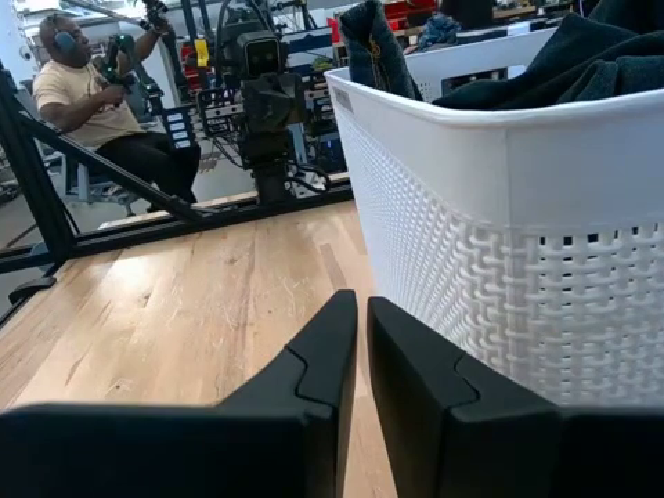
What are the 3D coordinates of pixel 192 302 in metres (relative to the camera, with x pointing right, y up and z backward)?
(-0.163, -0.062, -0.520)

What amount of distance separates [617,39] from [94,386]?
0.460m

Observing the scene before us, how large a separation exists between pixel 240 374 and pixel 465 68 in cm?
32.7

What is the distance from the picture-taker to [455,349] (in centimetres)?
7.7

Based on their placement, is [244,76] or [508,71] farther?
[244,76]

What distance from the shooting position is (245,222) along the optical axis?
2.436 ft

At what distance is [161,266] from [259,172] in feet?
0.718

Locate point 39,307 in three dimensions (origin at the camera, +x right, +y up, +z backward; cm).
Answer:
(-39.0, -7.8, -57.8)

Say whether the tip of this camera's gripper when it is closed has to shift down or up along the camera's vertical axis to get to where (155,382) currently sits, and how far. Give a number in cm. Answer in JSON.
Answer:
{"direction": "down", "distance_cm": 10.1}

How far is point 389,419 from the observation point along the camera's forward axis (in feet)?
0.298

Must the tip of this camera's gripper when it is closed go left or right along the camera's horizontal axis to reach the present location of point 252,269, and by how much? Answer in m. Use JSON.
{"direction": "left", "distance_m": 0.109}

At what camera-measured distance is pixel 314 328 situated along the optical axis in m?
0.085

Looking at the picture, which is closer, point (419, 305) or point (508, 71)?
point (419, 305)

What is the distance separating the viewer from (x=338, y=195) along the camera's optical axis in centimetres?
76.1

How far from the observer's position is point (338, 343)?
78 mm

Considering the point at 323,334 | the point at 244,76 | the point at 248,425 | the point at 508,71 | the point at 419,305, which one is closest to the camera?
the point at 248,425

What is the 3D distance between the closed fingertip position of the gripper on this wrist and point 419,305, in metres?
0.086

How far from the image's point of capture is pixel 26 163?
2.140ft

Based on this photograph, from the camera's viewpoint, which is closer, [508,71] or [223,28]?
[508,71]

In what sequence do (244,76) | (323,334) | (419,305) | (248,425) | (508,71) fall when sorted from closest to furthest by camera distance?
(248,425) < (323,334) < (419,305) < (508,71) < (244,76)

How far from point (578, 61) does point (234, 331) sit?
360mm

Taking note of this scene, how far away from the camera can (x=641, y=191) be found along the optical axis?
0.302 feet

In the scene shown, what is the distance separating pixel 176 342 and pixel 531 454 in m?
0.449

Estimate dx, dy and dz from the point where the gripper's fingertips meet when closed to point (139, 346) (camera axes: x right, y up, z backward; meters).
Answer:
(-0.204, -0.081, -0.342)

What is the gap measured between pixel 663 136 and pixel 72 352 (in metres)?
0.523

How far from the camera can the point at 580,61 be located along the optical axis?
8.74 inches

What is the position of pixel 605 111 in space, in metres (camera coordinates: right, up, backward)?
(0.050, 0.025, -0.084)
